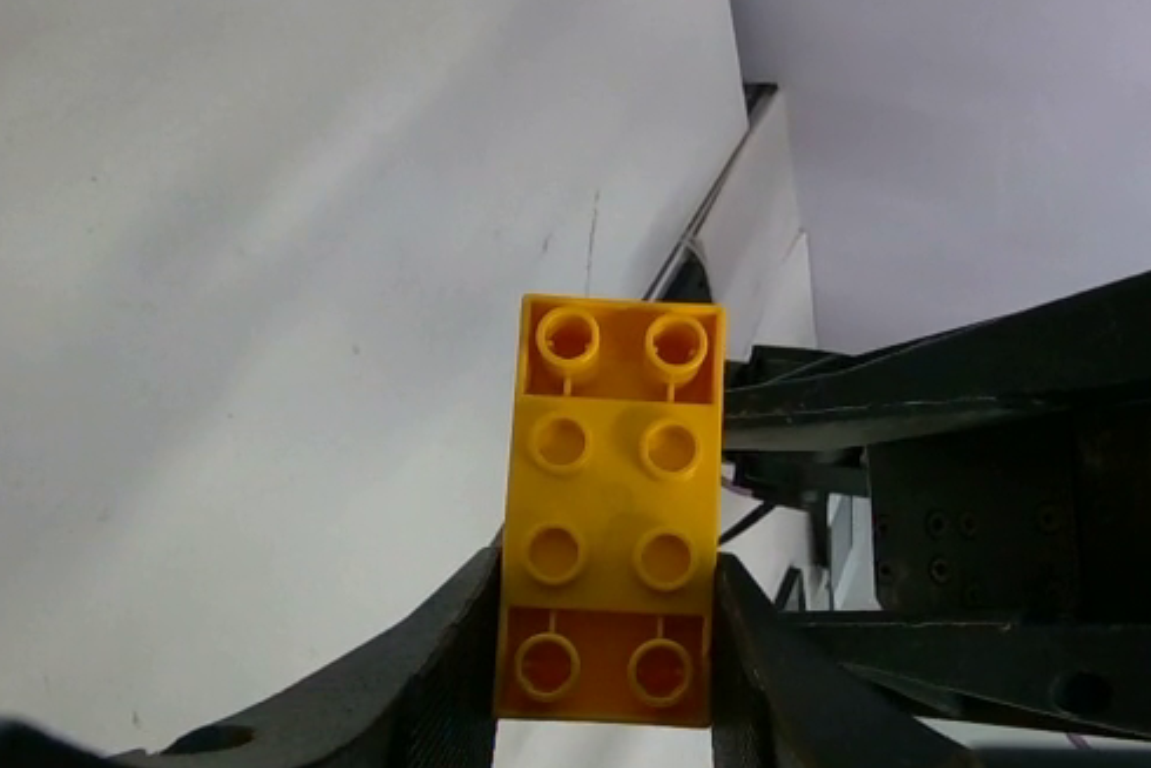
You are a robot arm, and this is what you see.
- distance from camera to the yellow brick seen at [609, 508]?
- 0.129 m.
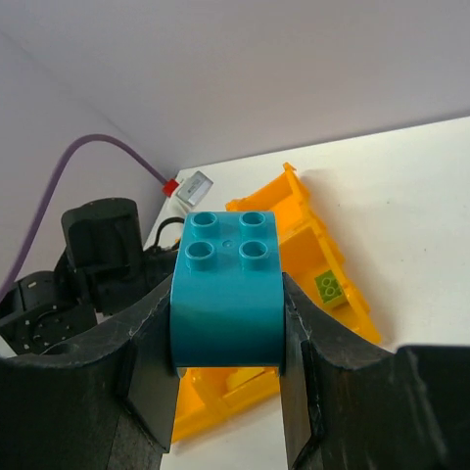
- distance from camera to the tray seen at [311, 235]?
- 0.545 m.
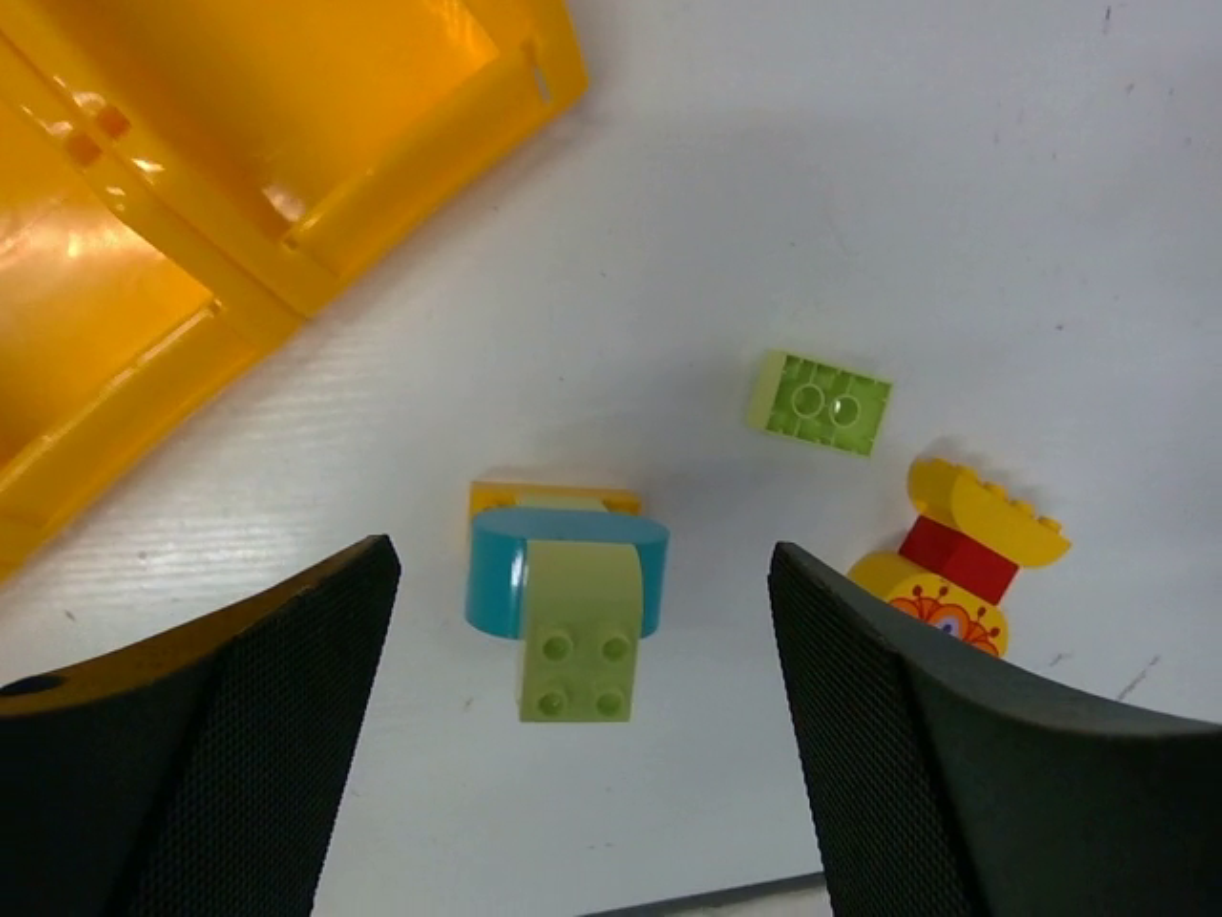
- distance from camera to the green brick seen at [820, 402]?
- 0.285 m.
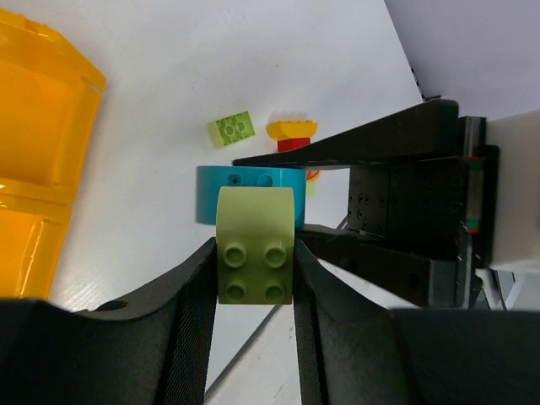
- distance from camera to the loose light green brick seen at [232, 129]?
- 0.383 m.
